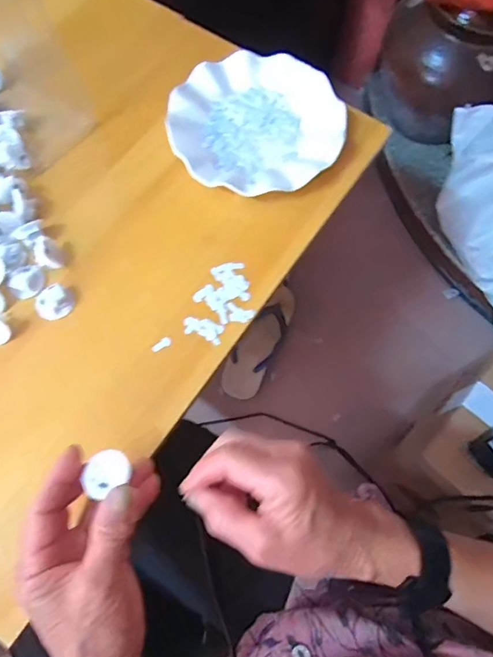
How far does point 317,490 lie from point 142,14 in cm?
59.2

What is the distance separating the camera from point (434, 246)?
1.040 m

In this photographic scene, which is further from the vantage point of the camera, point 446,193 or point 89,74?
point 446,193

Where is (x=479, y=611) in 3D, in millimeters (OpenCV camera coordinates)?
(163, 197, 322)

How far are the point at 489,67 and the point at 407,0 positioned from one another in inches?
8.86

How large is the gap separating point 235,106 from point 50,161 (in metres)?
0.210

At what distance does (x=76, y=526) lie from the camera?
33.4 cm

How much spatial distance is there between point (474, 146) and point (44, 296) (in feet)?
2.597

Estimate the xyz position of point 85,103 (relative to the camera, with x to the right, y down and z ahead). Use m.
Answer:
(-0.183, -0.255, 0.523)

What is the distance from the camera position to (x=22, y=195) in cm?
45.4

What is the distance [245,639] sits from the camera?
39.0cm

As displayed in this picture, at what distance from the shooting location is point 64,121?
512mm

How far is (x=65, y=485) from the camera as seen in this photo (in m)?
0.311

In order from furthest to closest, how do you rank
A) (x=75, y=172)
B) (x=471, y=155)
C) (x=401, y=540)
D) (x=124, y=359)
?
(x=471, y=155) > (x=75, y=172) > (x=124, y=359) > (x=401, y=540)

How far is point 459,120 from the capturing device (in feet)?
2.994

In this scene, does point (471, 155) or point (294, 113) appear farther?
point (471, 155)

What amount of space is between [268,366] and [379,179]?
0.540m

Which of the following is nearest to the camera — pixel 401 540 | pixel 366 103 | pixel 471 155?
pixel 401 540

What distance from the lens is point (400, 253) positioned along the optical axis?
1002mm

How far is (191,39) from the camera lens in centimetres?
56.7

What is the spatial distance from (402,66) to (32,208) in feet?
2.688

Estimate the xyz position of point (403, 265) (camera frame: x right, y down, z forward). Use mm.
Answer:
(339, -136, 999)

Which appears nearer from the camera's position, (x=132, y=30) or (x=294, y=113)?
(x=294, y=113)
